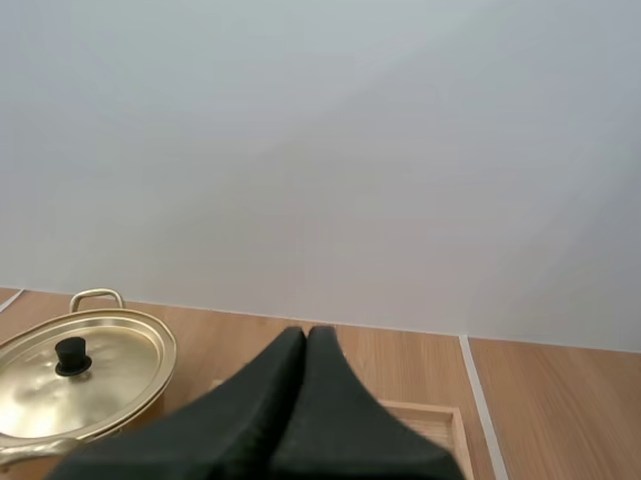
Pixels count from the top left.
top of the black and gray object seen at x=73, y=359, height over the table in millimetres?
100 mm
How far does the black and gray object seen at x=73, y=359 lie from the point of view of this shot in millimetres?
366 mm
